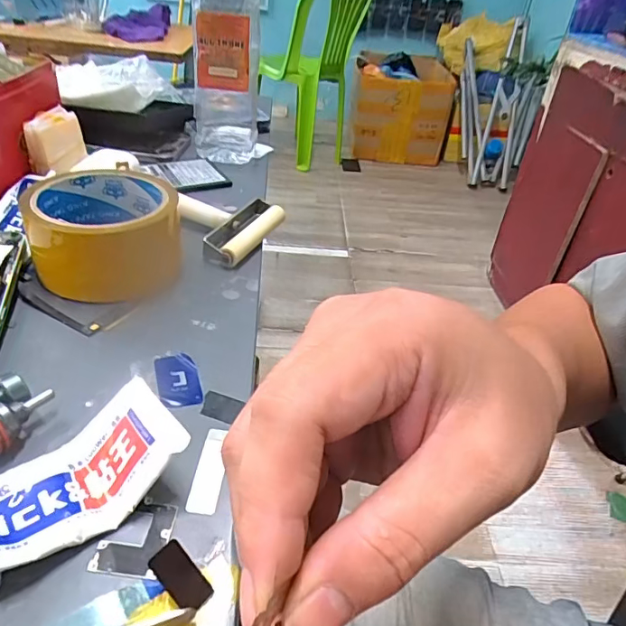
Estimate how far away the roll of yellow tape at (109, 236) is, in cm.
34.0
